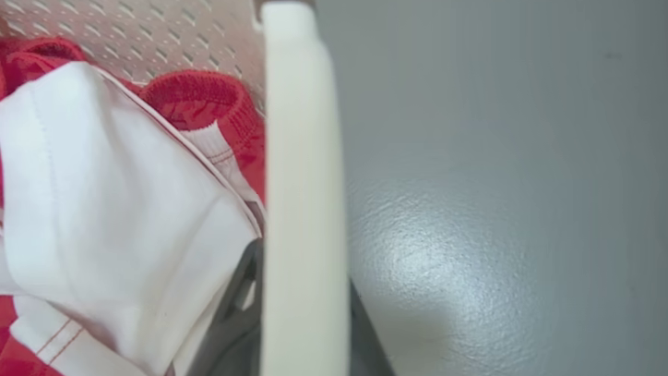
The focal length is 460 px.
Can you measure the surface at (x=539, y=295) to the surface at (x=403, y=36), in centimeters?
12.8 centimeters
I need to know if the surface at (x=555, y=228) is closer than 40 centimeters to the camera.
yep
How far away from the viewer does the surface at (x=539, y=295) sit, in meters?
0.200 meters
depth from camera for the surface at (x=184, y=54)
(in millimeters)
171 millimeters
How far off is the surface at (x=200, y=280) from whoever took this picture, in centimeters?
16.4 centimeters
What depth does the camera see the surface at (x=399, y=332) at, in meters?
0.202 meters
